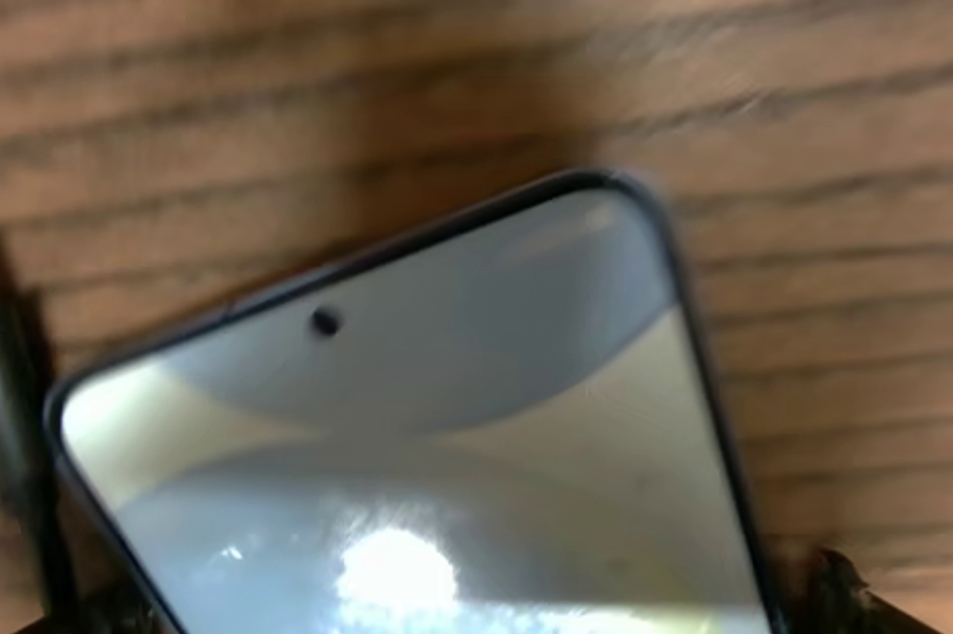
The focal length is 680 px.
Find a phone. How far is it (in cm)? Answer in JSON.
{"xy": [403, 472], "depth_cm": 8.5}
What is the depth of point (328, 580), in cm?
9.0
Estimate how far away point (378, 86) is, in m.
0.073
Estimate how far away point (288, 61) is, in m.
0.073
